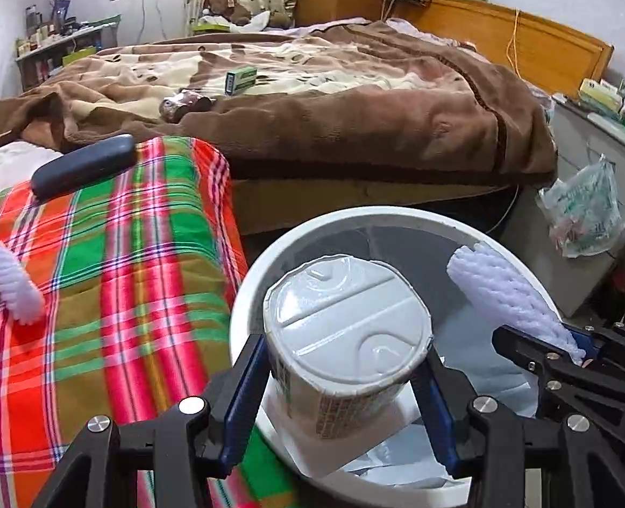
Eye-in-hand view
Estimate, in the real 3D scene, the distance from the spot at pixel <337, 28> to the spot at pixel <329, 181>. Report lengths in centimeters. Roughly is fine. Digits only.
145
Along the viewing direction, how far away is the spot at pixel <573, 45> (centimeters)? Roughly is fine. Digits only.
75
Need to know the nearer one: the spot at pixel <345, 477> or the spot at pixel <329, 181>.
spot at pixel <345, 477>
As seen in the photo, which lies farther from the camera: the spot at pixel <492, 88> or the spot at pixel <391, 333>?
spot at pixel <492, 88>
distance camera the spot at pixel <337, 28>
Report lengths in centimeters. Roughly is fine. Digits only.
155
